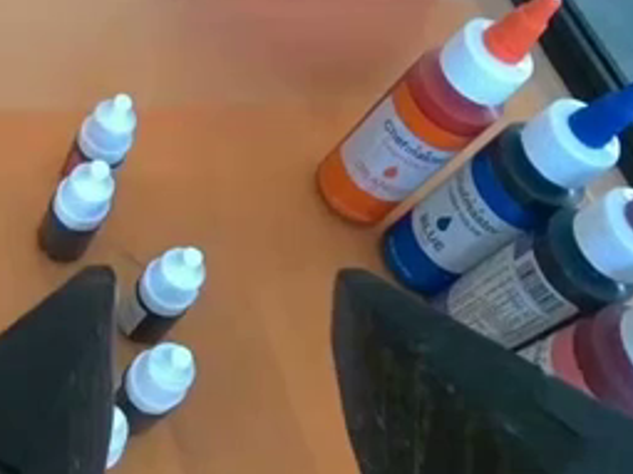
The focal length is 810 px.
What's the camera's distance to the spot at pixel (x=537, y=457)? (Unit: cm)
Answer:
6.7 cm
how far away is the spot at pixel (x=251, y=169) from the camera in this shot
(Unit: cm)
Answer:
33.6 cm
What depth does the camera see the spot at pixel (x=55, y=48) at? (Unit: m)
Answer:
0.274 m
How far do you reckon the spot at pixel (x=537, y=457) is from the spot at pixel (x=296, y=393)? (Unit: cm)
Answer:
23.1 cm
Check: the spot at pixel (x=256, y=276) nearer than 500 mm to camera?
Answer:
Yes
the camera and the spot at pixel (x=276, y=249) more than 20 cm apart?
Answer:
Yes
